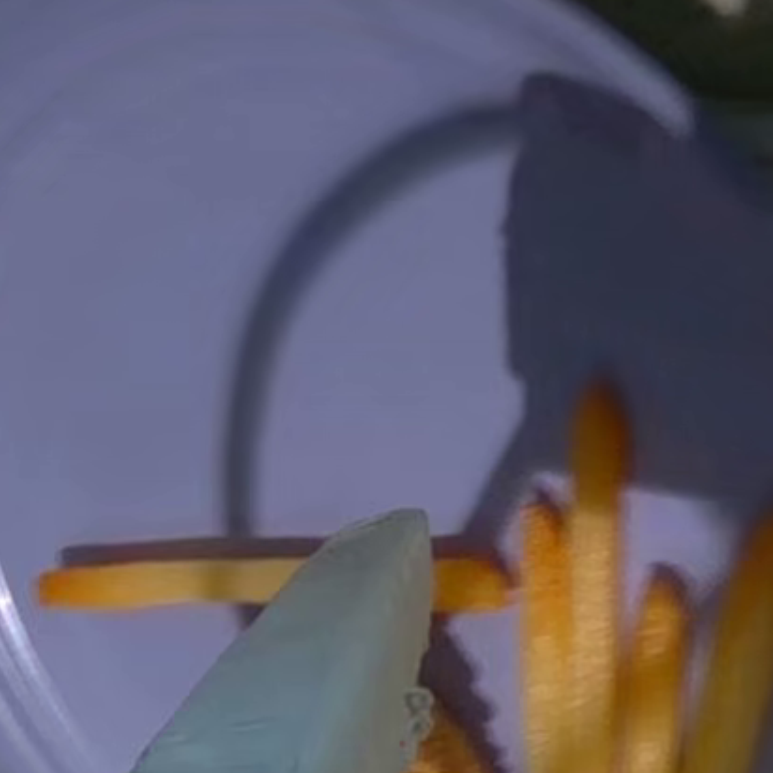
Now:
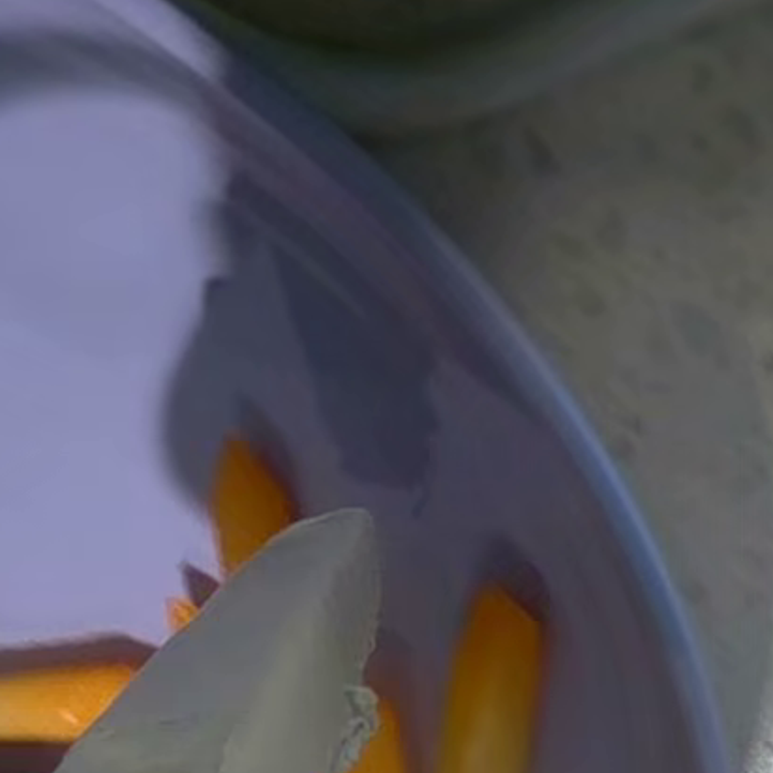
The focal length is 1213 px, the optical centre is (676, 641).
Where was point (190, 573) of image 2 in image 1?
[537, 488]
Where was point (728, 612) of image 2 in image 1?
out of view
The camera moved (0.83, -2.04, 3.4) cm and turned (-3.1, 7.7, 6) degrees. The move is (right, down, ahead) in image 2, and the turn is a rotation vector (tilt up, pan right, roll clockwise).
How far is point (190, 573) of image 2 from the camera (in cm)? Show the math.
Match in image 1: (537, 488)
Lens distortion: small
Without the rotation = (537, 488) rotated by (3.1, -7.7, -6) degrees = (347, 441)
Shift in x = 347 - 190 = 157 px
Pixels from centre = 347 - 676 = -329 px
Depth = (focal length * move right - pixels from centre * move ahead) / shift = (1213 * 0.83 - (-329) * 3.4) / 157 = (1006.79 - (-1118.6)) / 157 = 2125.39 / 157 = 13.5 cm
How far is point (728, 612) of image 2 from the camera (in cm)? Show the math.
Match in image 1: out of view, so can't triangulate
Depth ≈ 13.3 cm
